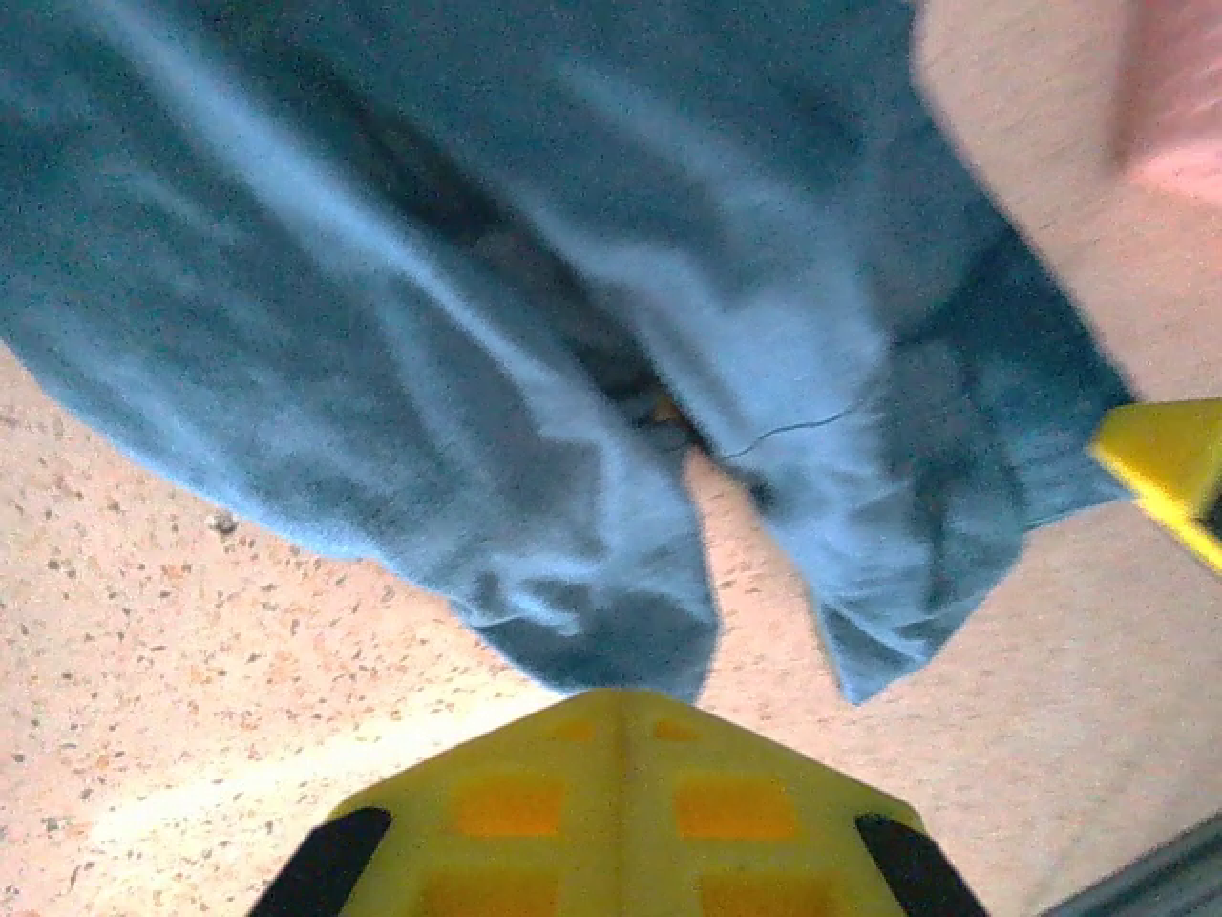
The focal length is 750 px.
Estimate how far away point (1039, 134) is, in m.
0.308
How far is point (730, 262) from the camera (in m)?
0.167
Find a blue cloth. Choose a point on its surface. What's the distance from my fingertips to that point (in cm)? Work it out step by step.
Where the fingertips would meet: at (621, 730), depth ≈ 9.3 cm
Blue cloth: at (375, 268), depth ≈ 15.2 cm
Ahead = object depth − fingertip depth = 15.2 − 9.3 = 5.9 cm
Right of the fingertips ≈ -5.0 cm
Down from the fingertips ≈ -7.3 cm
Straight-line distance = √(ahead² + right² + down²) = √(5.9² + (-5.0)² + (-7.3)²) = 10.6 cm
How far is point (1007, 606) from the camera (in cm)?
34.4
